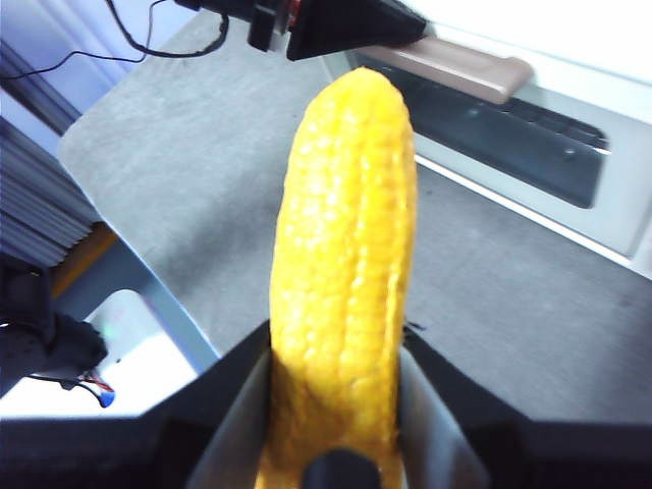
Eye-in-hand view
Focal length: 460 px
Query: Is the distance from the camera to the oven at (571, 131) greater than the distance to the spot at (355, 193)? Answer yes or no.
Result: Yes.
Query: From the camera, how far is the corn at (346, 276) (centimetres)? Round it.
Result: Roughly 10cm.
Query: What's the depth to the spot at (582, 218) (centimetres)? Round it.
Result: Roughly 33cm.
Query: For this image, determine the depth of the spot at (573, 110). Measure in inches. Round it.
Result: Roughly 10in.
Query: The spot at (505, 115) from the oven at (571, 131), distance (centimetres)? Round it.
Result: Roughly 5cm.
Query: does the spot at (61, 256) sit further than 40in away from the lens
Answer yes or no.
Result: Yes.
